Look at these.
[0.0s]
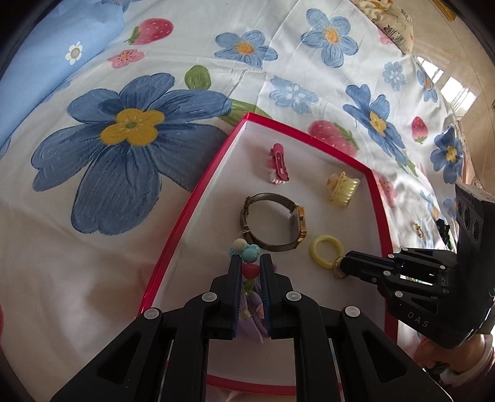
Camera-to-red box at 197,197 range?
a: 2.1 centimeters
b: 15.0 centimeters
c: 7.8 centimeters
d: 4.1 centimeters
b: 15.0 centimeters
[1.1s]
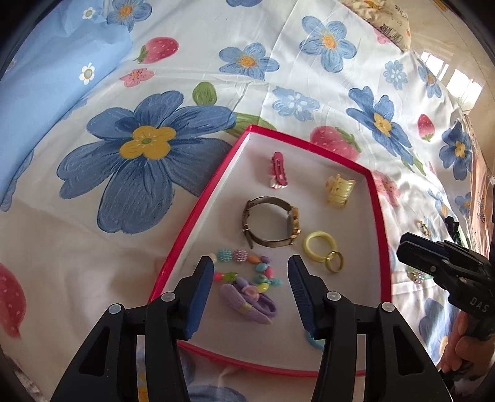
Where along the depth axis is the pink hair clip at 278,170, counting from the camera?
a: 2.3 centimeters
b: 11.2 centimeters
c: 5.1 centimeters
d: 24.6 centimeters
d: 24.6 centimeters
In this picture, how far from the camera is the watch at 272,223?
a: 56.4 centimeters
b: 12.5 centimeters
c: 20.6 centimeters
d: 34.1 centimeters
c: 20.6 centimeters
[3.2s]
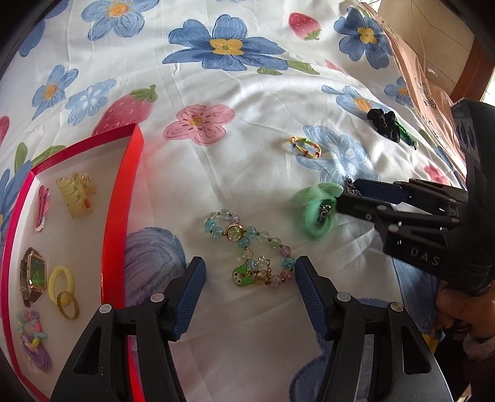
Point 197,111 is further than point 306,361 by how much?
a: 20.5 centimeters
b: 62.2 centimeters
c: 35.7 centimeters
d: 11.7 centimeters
d: 11.7 centimeters
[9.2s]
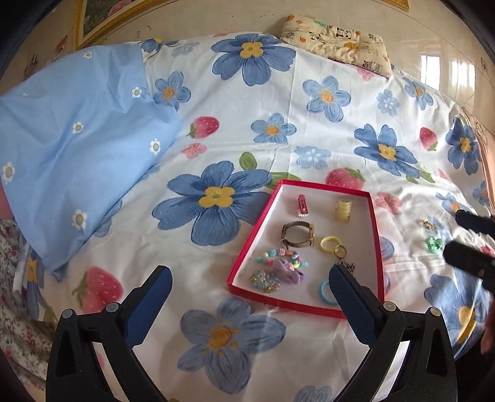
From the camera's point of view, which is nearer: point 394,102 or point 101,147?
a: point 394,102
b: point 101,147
b: point 101,147
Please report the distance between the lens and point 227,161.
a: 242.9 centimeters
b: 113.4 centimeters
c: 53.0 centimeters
c: 53.0 centimeters
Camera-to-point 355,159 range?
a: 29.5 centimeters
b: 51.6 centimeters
b: 51.6 centimeters
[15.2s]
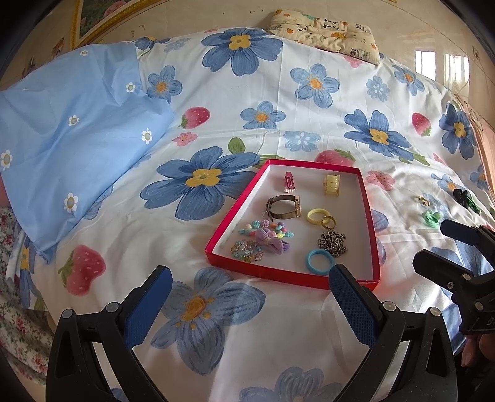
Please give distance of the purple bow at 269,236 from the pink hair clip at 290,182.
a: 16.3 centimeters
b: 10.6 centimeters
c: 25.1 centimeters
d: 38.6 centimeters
a: 16.3 centimeters
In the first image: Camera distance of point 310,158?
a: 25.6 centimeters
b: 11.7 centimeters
a: 25.6 centimeters
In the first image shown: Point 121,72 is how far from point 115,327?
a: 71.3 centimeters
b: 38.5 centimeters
b: 38.5 centimeters
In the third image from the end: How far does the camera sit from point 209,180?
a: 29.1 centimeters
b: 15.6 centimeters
b: 15.6 centimeters
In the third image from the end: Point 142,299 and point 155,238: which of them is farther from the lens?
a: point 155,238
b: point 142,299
a: point 155,238
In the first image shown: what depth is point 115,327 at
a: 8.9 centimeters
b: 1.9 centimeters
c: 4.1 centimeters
a: 8.9 centimeters
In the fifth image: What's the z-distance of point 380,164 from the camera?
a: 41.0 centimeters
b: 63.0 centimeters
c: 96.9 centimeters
a: 41.0 centimeters
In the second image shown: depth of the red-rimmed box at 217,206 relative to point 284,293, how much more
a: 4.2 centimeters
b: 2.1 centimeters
a: 4.2 centimeters
